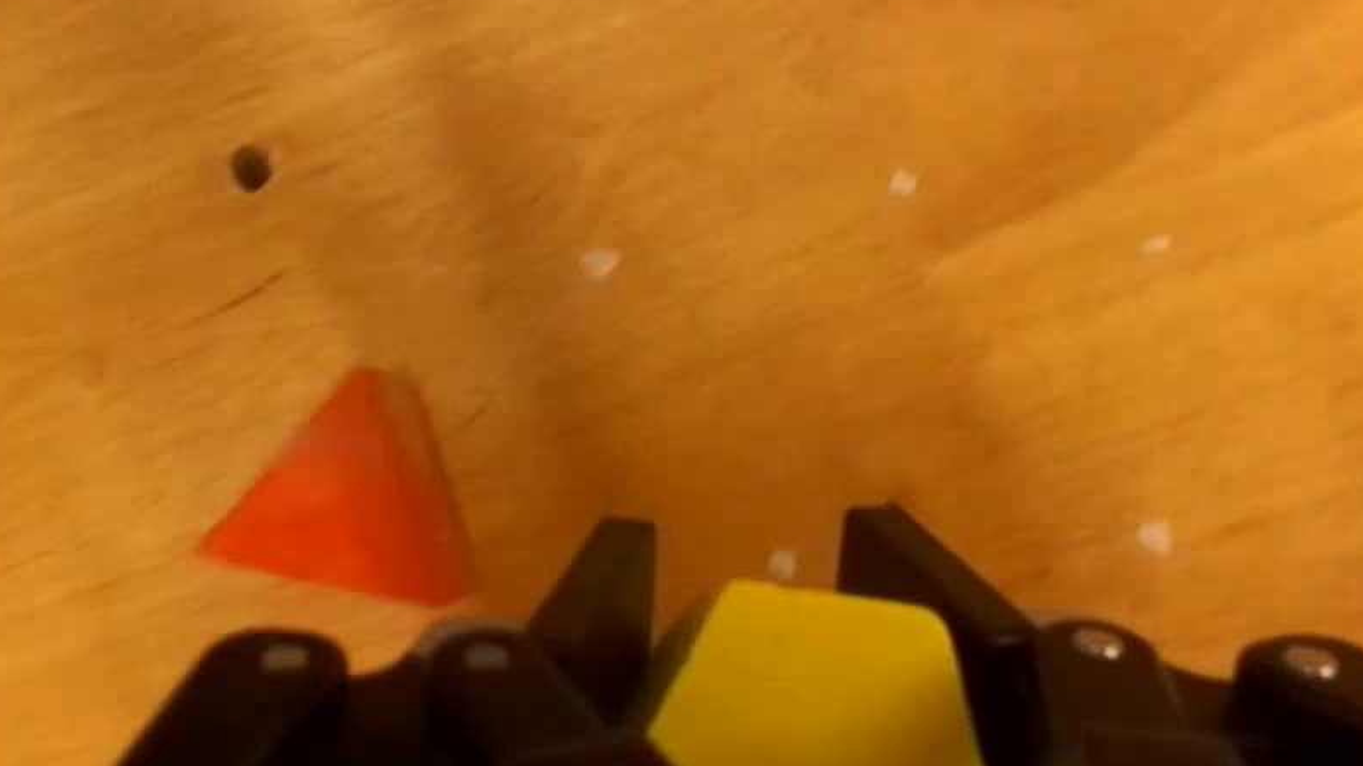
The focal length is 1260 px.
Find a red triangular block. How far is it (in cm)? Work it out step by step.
Position in the image: (343, 522)
Endpoints: (333, 585), (376, 370)
Span in pixels = √((376 − 333)² + (585 − 370)²) = 219 px
Real span ≈ 4.0 cm
Depth = focal length × real span / span in pixels = 1260 × 4.0 / 219 = 23.0 cm
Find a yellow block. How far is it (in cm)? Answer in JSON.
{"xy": [809, 725], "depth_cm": 13.1}
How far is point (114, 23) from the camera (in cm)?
27.1
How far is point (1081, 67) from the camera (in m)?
0.254
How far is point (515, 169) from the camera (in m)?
0.264
